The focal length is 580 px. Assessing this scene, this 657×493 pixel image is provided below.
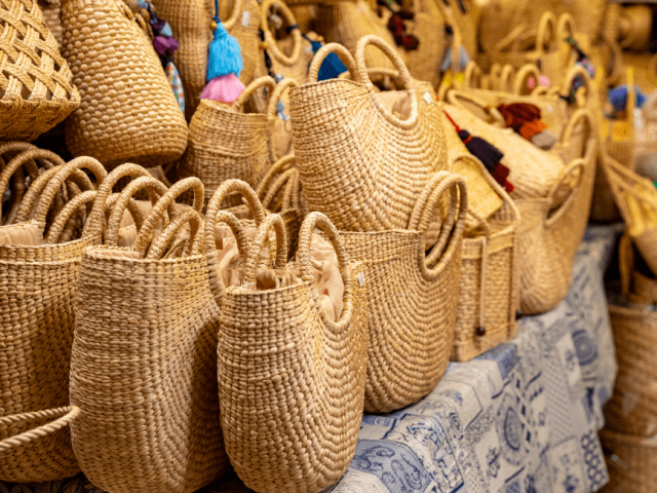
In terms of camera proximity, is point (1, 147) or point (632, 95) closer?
point (1, 147)

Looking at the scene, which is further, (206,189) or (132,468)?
(206,189)

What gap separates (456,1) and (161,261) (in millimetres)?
2223

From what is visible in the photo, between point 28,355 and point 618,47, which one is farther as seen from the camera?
point 618,47

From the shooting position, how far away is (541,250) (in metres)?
1.70

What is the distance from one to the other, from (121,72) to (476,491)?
1.04m

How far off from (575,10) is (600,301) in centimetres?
172

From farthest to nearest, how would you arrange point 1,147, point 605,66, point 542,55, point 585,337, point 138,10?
point 605,66, point 542,55, point 585,337, point 138,10, point 1,147

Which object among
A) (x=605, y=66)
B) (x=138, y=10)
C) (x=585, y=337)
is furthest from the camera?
(x=605, y=66)

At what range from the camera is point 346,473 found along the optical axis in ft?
2.97

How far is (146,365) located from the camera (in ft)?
2.39

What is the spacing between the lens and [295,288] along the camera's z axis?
0.75m

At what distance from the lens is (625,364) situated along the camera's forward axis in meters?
2.32

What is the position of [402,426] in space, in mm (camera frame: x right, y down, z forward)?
(136, 329, 1062)

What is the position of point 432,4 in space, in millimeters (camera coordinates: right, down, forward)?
(408, -947, 2281)

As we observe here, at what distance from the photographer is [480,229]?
4.62 feet

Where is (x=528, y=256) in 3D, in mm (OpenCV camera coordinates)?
(563, 28, 1643)

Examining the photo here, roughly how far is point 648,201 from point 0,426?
7.62ft

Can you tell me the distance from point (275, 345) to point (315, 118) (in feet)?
1.52

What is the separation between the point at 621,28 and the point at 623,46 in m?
0.14

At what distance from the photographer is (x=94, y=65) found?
1.07m

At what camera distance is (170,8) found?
1374 mm

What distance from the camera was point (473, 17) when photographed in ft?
9.20
